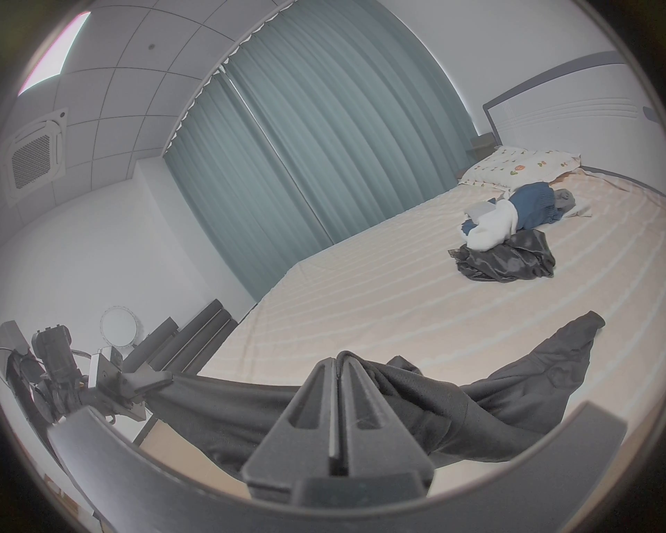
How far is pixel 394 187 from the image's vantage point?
4.829ft

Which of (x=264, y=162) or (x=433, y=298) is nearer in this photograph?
(x=433, y=298)

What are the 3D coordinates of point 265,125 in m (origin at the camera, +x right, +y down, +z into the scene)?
(-0.668, -1.404, 1.433)

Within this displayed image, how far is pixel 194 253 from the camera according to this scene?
6.873 feet

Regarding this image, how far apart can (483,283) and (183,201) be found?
3.228 meters

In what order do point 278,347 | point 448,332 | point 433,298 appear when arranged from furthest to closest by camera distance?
point 278,347
point 433,298
point 448,332

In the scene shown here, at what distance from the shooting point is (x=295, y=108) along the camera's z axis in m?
1.307

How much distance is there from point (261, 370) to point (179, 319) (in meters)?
2.113

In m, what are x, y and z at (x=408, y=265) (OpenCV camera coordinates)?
(0.267, -0.006, 0.598)

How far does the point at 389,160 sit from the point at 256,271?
208.5cm

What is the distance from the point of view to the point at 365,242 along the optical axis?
111.2 cm

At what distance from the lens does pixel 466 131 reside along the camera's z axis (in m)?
1.092

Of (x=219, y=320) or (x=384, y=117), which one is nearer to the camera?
(x=384, y=117)

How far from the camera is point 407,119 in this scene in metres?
1.164

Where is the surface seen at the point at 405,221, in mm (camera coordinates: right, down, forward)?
(446, -279, 1035)

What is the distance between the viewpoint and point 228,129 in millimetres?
1510

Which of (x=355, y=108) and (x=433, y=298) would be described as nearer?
(x=433, y=298)

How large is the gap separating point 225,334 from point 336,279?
2083 millimetres

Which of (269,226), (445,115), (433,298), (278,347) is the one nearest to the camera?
(433,298)

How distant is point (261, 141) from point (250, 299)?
7.121 ft

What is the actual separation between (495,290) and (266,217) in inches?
81.37

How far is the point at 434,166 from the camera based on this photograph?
4.303 ft

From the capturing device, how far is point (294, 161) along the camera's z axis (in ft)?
5.135
